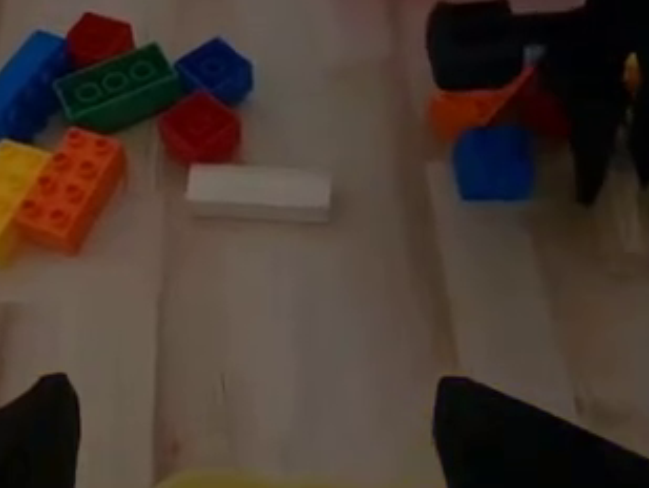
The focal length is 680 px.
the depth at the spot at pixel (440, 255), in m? It's about 0.351 m away.
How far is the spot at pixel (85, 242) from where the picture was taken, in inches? It's 13.3 in away.
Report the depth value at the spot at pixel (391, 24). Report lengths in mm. 438 mm, roughly.
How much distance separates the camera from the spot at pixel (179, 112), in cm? The depth is 36.1 cm.
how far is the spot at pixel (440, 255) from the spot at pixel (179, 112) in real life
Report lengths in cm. My estimate is 15.4 cm.
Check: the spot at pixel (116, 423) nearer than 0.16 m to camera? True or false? False.
